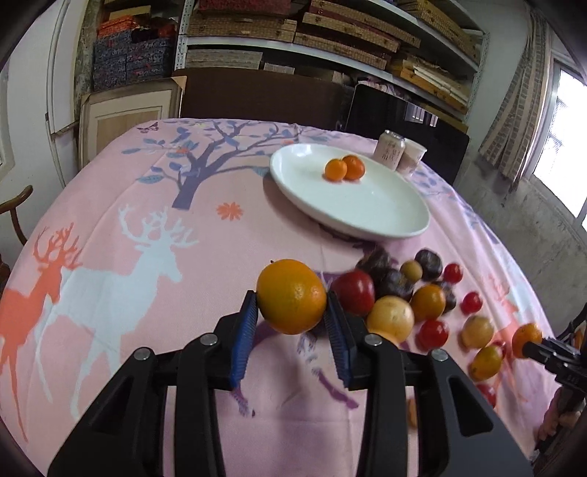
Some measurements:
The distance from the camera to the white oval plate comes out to 34 cm.
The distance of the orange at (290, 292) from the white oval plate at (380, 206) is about 28 cm.
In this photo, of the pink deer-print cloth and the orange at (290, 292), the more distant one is the pink deer-print cloth.
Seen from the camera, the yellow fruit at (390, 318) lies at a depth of 16 cm.
